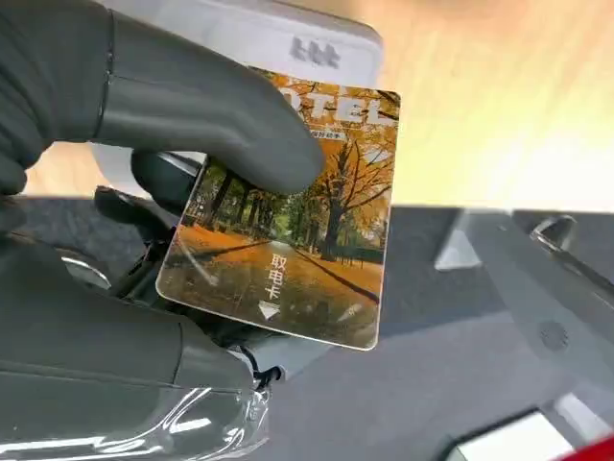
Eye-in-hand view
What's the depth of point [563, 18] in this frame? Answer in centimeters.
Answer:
27.4 centimeters
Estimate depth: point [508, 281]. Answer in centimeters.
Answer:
139.4 centimeters
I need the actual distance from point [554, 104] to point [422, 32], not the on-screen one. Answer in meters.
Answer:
0.146 meters
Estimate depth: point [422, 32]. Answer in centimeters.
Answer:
23.8 centimeters
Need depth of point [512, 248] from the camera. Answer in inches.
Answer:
56.4 inches
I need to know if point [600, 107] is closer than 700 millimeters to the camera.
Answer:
yes
